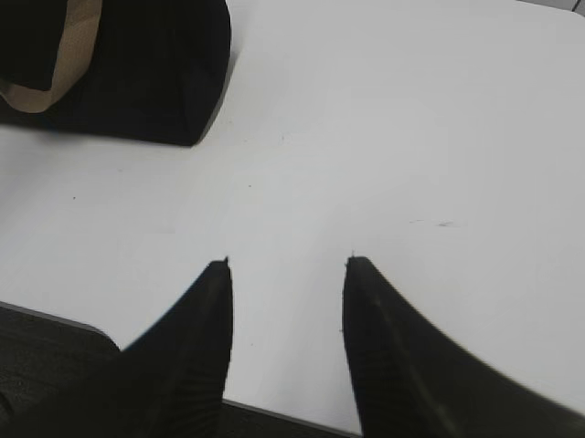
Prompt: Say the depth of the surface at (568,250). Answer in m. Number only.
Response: 0.361

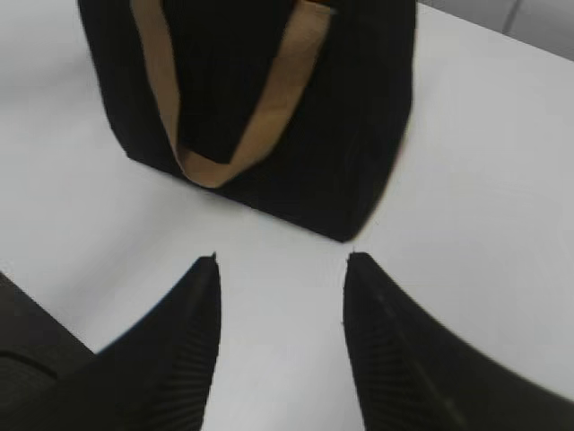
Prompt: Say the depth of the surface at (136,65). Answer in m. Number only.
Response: 0.357

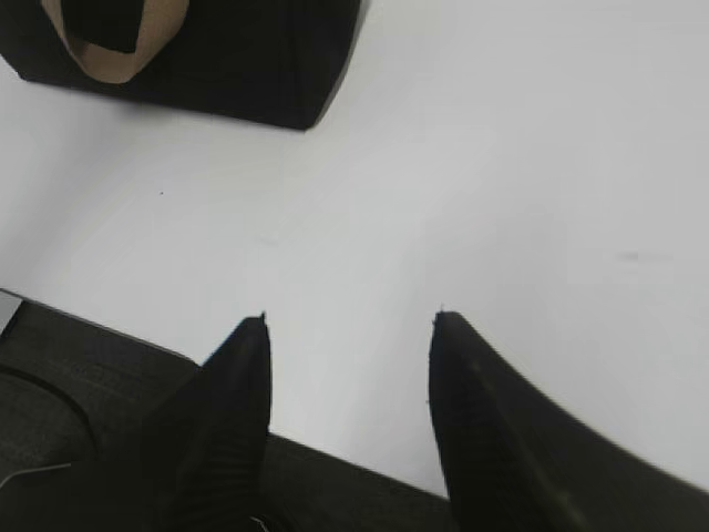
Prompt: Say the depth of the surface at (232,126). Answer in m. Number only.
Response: 0.397

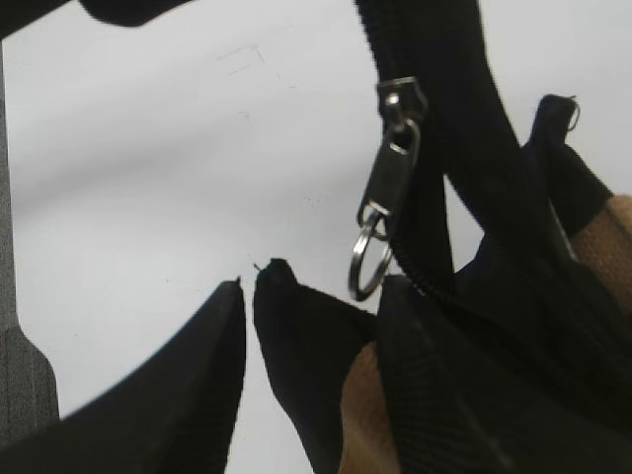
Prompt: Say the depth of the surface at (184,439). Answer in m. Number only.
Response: 0.064

